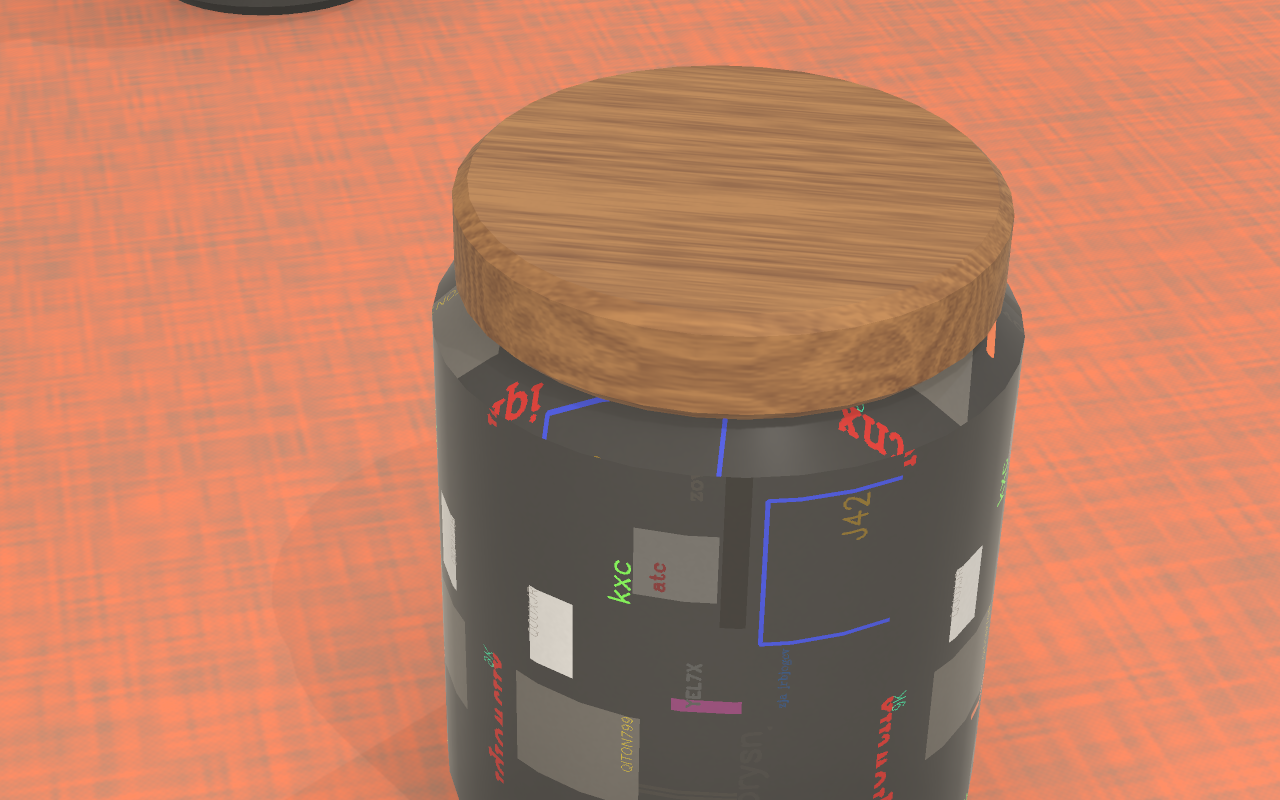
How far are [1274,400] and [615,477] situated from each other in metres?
0.208

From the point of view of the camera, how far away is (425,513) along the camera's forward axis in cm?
42.1

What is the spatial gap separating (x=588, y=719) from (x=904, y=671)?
0.138ft

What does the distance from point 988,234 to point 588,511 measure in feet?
0.200

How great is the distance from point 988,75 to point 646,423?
311mm

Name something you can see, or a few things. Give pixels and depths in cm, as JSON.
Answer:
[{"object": "jar", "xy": [722, 442], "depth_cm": 28.8}]

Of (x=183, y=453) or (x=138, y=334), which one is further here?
(x=138, y=334)

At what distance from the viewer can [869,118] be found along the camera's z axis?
325 millimetres

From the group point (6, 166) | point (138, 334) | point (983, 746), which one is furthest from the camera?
point (6, 166)

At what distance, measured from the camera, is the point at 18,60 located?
0.576 metres

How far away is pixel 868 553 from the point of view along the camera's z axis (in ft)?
0.979

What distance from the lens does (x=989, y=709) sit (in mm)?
378

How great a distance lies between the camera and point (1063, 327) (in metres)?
0.478

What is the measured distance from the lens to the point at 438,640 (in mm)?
391

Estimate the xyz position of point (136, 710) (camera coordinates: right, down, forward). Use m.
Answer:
(-0.079, 0.049, 0.375)

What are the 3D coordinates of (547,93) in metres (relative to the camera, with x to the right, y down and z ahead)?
(-0.022, -0.073, 0.566)

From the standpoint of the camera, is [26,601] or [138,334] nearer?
[26,601]

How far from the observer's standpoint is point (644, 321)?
0.925ft
